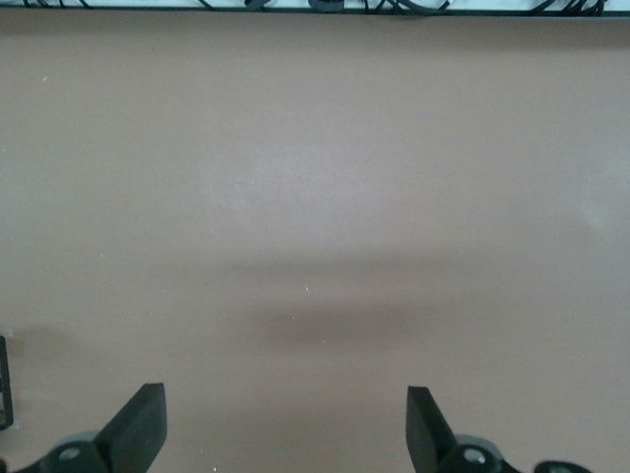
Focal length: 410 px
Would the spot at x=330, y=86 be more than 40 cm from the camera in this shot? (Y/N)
Y
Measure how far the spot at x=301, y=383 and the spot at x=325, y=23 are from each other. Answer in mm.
The distance from the spot at x=301, y=383 to the spot at x=325, y=23 is 496 mm.
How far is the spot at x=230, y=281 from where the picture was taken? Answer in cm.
In this image, the depth of the spot at x=230, y=281 is roughly 57.0 cm.
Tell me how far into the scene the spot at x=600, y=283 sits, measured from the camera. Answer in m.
Looking through the camera, the spot at x=600, y=283 is about 0.581 m away.
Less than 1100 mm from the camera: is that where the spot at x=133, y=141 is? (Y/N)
Y
